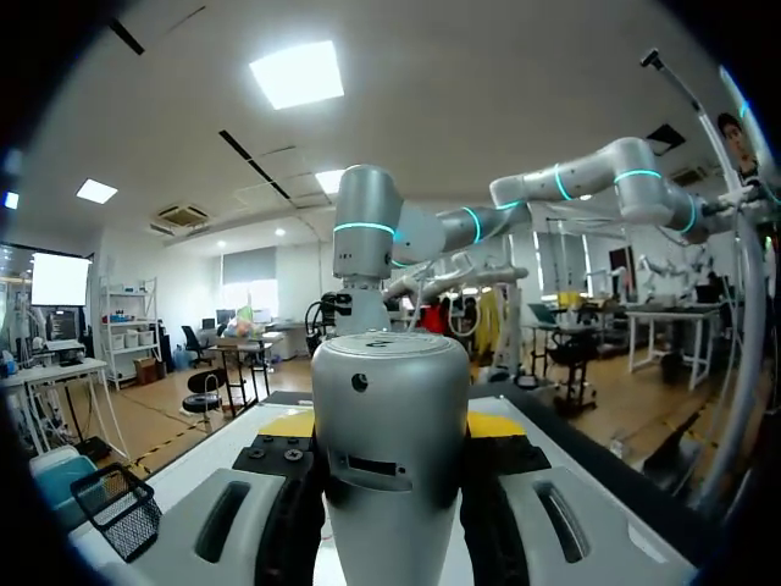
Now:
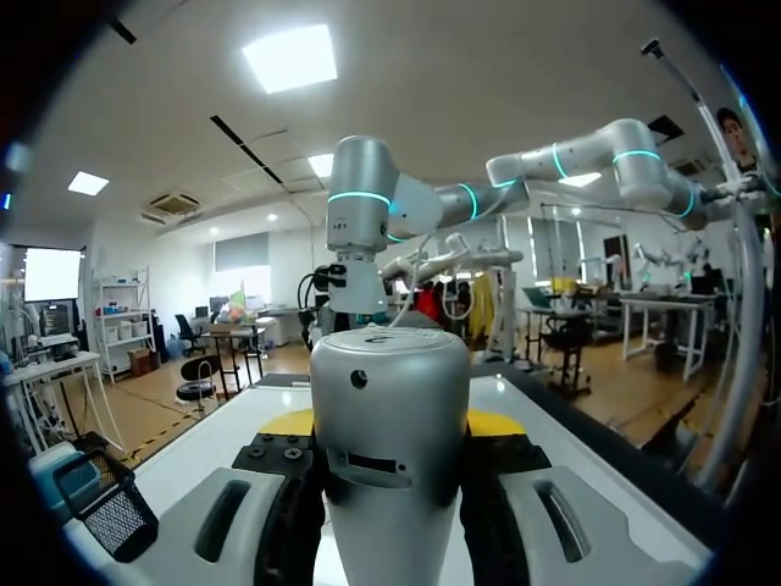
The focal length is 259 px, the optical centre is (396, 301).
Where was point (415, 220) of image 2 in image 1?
[418, 248]
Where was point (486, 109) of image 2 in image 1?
[490, 125]
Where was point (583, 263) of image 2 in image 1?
[589, 276]
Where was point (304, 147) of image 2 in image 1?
[312, 163]
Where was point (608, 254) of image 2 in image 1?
[613, 267]
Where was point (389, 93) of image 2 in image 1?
[395, 110]
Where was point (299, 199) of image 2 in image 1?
[307, 215]
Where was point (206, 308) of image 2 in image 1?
[213, 320]
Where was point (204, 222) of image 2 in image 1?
[212, 235]
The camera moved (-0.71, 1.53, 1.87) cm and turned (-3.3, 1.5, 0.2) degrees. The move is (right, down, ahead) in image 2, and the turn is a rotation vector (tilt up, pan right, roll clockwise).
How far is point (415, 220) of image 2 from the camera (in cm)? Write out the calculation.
Same point in image 1: (418, 248)
Lens distortion: small
With the camera's turn undone = (418, 248) rotated by (3.3, -1.5, -0.2) degrees = (411, 232)
Disparity in y = 232 - 220 = 12 px
Pixels from centre = 232 - 301 = -69 px
Depth = (focal length * move down - pixels from centre * move ahead) / disparity = (259 * 1.53 - (-69) * 1.87) / 12 = (396.27 - (-129.03)) / 12 = 525.3 / 12 = 43.8 cm
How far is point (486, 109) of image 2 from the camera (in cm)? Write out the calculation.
Same point in image 1: (490, 125)
Lens distortion: too large to triangulate
Depth by eye ≈ 185.1 cm
